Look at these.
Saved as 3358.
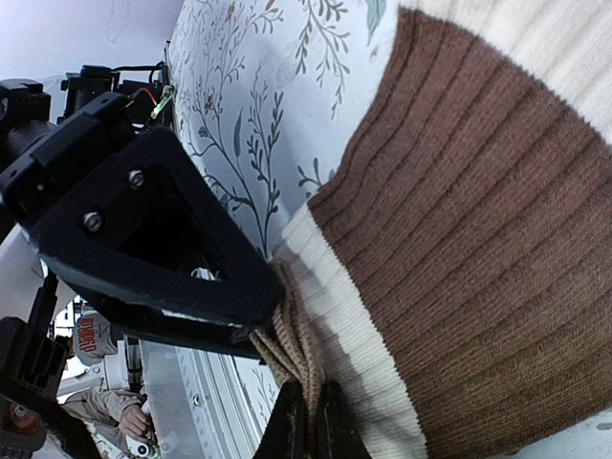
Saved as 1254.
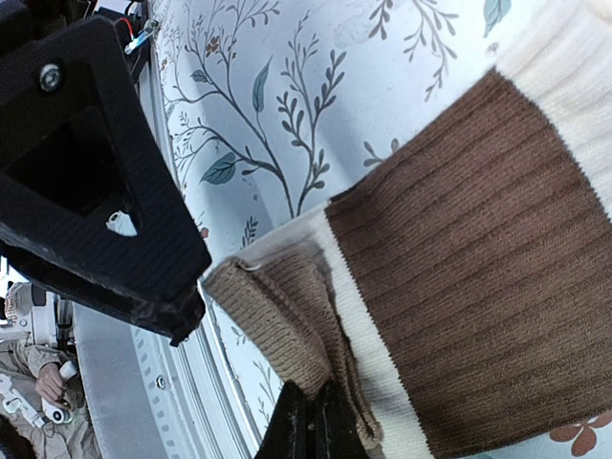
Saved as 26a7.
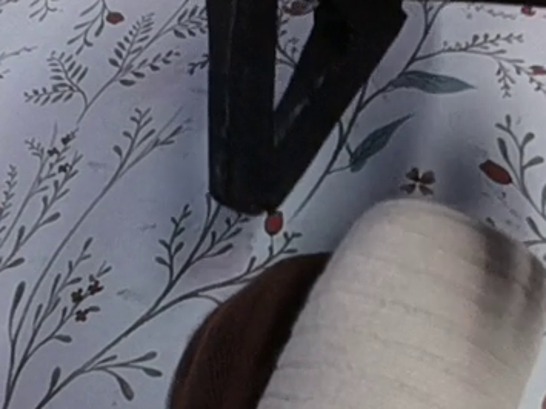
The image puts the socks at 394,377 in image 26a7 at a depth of 72 mm.
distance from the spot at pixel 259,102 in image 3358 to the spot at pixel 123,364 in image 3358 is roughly 926 mm
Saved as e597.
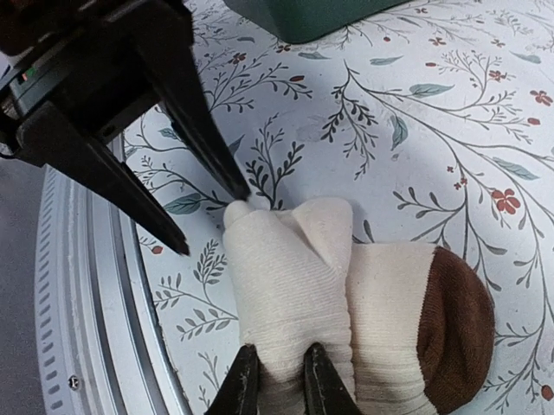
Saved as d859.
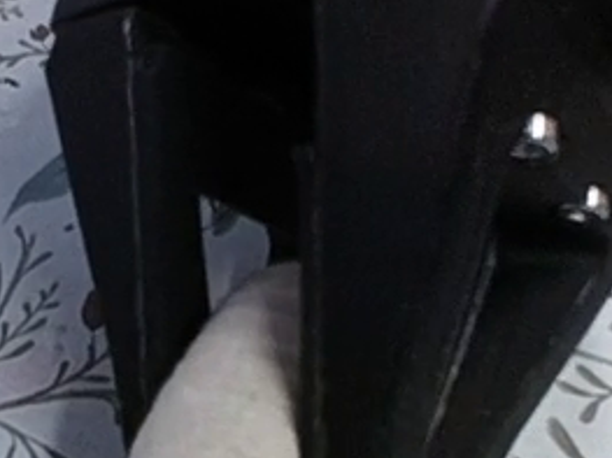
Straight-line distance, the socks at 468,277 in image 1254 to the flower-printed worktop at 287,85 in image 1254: 103 mm.
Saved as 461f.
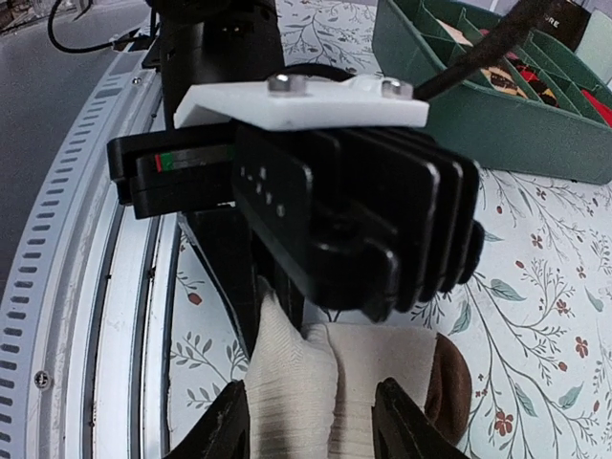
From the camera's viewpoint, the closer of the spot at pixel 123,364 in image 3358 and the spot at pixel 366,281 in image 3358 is the spot at pixel 366,281 in image 3358.
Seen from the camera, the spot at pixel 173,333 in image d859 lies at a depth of 99 mm.
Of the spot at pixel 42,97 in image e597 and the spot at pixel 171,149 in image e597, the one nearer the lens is the spot at pixel 42,97 in image e597.
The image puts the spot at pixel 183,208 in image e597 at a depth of 177 mm.
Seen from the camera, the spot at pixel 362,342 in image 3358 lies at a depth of 80 mm.
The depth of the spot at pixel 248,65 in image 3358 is 168 mm.
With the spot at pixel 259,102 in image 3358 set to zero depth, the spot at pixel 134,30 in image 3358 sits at 332 mm.
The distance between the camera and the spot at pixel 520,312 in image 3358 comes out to 48 mm.
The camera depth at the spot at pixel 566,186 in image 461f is 264 mm.
